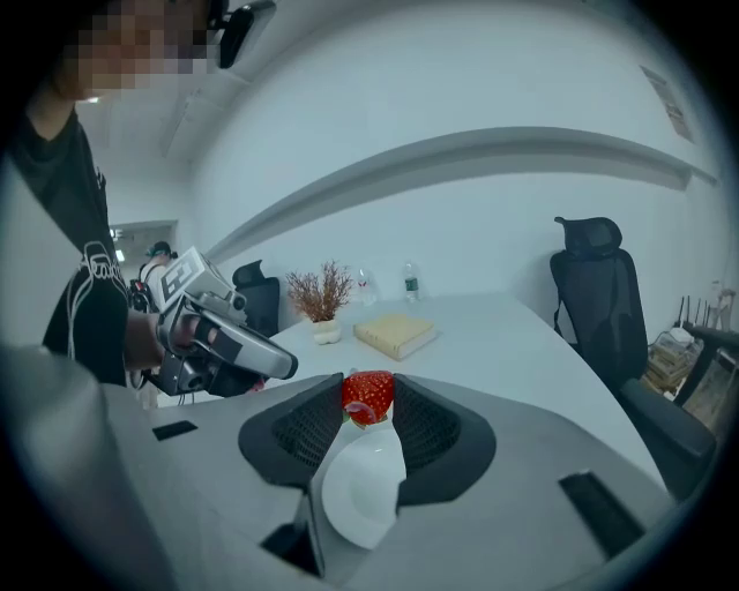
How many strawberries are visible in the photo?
One strawberry.
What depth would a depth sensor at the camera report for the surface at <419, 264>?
86 centimeters.
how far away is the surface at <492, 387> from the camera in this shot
25 centimeters.
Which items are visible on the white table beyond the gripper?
A vase of reddish-brown dried branches, a thick book and clear bottles are visible on the table.
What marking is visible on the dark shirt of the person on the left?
The shirt bears light-coloured, script-like lettering.
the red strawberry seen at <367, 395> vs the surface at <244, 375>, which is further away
The surface at <244, 375>.
